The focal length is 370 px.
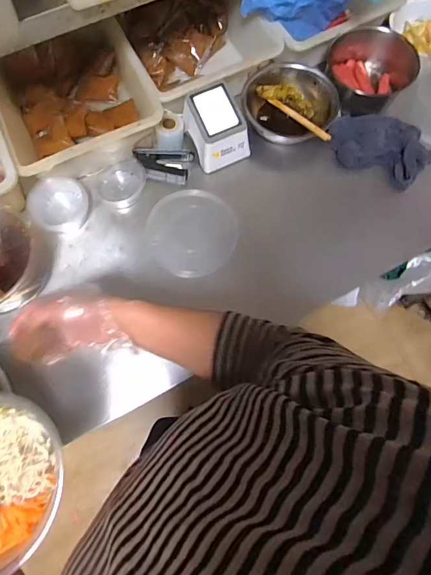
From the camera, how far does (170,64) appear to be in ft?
2.485

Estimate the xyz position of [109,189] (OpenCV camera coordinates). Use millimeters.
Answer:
(-209, -196, 702)

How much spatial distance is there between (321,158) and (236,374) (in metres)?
0.532

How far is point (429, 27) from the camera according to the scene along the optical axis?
2.431ft

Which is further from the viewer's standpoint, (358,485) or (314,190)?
(314,190)

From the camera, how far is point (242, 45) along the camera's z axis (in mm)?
737

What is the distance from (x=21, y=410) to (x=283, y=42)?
0.742m

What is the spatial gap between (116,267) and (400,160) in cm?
57.6

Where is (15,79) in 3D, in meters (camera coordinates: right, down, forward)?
(-0.410, -0.428, 0.688)

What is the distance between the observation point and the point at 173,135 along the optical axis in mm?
696

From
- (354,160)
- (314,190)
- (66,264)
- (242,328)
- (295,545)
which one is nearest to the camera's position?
(295,545)

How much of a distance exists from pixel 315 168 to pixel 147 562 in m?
0.734

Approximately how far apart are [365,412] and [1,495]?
367mm

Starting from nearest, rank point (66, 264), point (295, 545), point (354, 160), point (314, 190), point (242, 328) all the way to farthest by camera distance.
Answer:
point (295, 545) < point (242, 328) < point (66, 264) < point (354, 160) < point (314, 190)

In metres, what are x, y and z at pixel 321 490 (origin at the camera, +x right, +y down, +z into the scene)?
(0.060, 0.113, 0.238)

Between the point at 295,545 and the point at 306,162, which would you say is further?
the point at 306,162

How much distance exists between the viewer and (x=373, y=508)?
0.216 meters

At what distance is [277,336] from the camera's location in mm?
439

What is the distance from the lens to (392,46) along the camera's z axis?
68.1cm

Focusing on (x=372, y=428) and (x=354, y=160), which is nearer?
(x=372, y=428)

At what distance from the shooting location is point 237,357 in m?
0.439

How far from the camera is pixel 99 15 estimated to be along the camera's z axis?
0.469 metres

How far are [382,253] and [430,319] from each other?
0.698 meters
